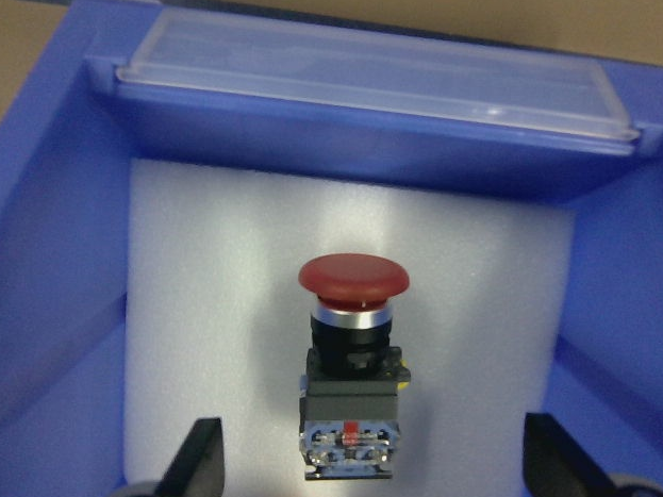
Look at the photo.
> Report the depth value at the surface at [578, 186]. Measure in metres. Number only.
0.179
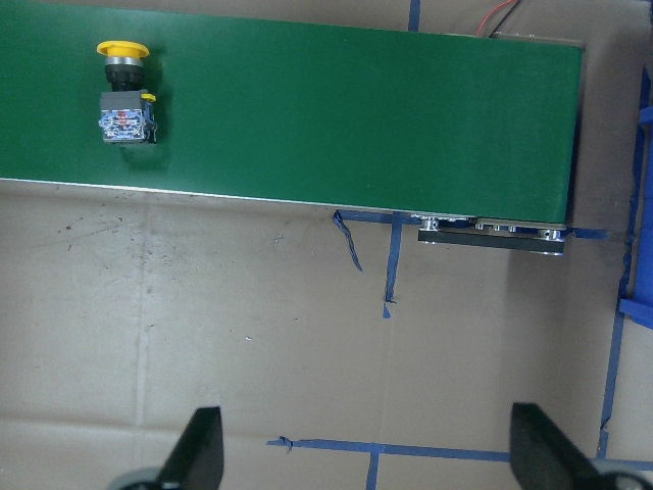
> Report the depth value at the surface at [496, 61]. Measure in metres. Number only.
0.397
